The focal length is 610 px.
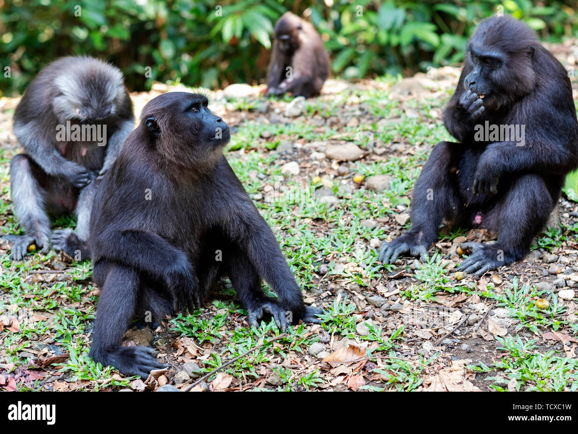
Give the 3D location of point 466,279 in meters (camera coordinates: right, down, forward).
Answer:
(1.45, 0.50, 4.99)

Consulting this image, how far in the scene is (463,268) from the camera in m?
5.04

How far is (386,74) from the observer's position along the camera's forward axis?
34.3ft

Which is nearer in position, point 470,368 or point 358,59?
point 470,368

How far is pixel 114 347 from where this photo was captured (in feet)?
14.0

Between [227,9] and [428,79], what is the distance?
131 inches

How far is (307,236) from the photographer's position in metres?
5.69

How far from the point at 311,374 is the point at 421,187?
2146mm

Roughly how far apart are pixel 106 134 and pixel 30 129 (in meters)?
0.76

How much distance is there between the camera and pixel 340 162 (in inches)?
267

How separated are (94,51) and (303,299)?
32.5 feet

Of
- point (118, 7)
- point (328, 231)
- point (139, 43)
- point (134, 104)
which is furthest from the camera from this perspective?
point (139, 43)

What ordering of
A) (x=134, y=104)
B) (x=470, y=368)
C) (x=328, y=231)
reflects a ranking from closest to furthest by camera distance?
(x=470, y=368) < (x=328, y=231) < (x=134, y=104)

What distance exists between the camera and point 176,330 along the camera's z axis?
4.65 metres

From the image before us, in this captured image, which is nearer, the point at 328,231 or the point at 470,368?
the point at 470,368

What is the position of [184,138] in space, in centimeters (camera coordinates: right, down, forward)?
(-76, -57, 446)

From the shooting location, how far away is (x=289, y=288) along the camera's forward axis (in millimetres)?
4586

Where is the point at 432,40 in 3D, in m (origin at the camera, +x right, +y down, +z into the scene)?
(2.24, -2.77, 9.59)

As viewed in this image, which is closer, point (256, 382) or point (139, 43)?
point (256, 382)

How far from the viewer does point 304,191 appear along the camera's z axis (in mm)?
6367

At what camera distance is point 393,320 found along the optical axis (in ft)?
15.2

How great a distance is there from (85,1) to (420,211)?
24.1ft

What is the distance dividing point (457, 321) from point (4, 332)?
3.41 m
